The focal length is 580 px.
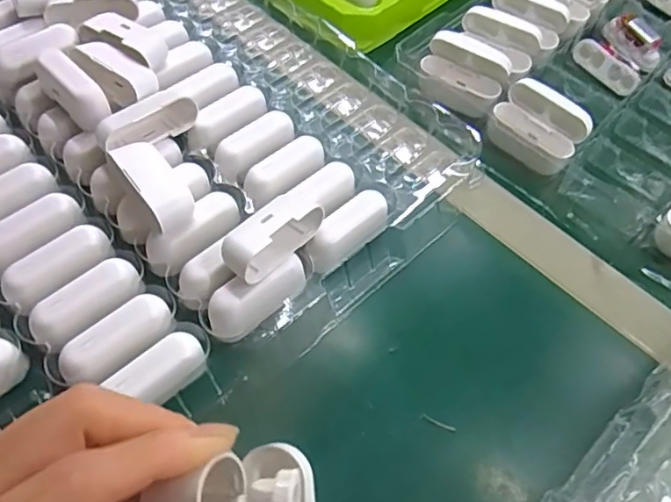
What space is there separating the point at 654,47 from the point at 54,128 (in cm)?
48.1

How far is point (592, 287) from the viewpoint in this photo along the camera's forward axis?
0.391m

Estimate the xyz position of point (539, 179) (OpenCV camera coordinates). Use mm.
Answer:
(152, -53, 436)

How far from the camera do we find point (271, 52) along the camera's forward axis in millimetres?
475

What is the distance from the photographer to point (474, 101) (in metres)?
0.448

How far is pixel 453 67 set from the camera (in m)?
0.456

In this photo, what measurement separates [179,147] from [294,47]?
0.151 meters

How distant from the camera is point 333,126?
0.437 m

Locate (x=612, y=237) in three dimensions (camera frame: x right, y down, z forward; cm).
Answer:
(19.6, -1.0, 41.3)

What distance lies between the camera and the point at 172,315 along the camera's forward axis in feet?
1.066

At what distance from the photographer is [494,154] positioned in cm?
44.3

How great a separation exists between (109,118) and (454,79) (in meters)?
0.258

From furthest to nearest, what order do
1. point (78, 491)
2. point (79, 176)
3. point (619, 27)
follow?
point (619, 27) > point (79, 176) > point (78, 491)

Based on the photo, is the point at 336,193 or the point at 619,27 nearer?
the point at 336,193

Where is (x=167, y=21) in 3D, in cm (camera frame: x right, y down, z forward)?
(-12.8, -17.5, 44.7)

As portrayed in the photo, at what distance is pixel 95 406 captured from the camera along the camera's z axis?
175 mm

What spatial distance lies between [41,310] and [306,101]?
243 millimetres

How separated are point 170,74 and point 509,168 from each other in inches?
10.15

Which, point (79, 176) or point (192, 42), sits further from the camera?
point (192, 42)

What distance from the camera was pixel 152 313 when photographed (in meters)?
0.321

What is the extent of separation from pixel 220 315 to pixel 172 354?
0.033 metres

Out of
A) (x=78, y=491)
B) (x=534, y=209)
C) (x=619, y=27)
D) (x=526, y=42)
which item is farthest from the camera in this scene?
(x=619, y=27)
